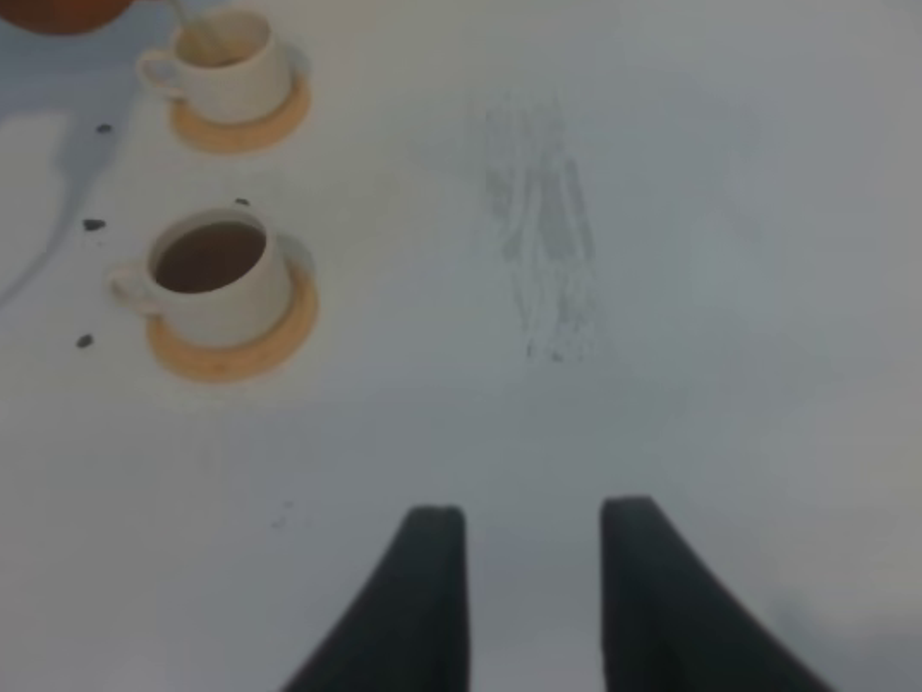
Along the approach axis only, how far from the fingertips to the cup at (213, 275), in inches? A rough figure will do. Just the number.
12
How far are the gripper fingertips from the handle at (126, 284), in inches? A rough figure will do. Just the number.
14
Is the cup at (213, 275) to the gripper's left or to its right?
left
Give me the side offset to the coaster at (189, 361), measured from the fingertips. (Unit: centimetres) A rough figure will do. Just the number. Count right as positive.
-12
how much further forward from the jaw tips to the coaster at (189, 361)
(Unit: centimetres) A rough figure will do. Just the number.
28
